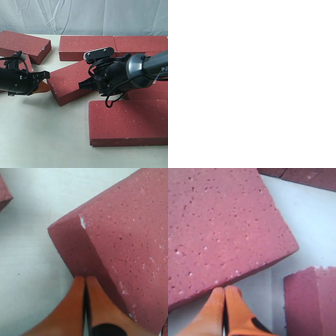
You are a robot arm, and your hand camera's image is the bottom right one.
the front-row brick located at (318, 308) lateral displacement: Right 2.5in
